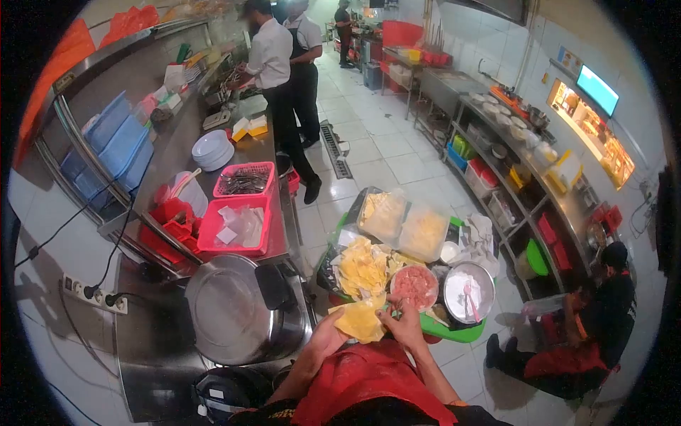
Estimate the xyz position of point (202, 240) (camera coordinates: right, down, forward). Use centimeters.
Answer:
(-54.5, 7.5, 73.0)

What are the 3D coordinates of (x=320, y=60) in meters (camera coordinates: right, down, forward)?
(-0.599, -4.526, 4.888)

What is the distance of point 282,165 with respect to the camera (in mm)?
1634

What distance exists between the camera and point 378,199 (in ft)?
2.861

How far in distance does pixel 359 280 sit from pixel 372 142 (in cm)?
217.0

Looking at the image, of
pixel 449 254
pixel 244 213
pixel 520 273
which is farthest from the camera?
pixel 520 273

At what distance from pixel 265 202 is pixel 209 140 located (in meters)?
0.669

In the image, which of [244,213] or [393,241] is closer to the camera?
[393,241]

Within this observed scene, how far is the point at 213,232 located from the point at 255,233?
0.625 ft

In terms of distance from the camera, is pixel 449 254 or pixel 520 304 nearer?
pixel 449 254

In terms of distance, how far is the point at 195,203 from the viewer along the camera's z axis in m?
0.826

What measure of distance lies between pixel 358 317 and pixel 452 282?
1.615 ft

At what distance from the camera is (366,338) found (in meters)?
0.421

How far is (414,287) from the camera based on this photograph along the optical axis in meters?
0.699

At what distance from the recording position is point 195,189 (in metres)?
0.830

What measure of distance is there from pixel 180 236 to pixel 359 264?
663 mm

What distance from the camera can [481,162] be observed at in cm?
166.6

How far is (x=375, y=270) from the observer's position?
71.6cm

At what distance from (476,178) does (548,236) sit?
34.46 inches

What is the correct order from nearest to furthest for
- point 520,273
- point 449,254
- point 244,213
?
point 449,254, point 244,213, point 520,273

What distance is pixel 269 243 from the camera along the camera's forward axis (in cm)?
82.3

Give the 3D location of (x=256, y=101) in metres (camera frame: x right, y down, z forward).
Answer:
(-0.756, -1.067, 1.610)
